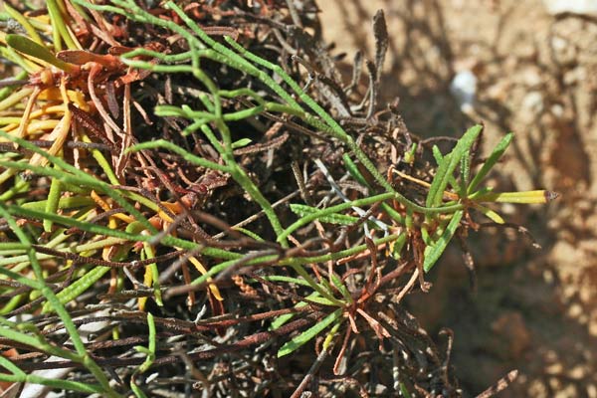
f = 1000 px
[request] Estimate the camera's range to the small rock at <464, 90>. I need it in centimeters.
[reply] 28.7 cm
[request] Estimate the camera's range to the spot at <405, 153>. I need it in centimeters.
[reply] 22.1 cm
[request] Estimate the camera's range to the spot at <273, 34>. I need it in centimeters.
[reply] 23.7 cm
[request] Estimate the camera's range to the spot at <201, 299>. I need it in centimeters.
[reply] 22.1 cm
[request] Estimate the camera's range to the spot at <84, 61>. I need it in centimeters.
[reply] 21.7 cm
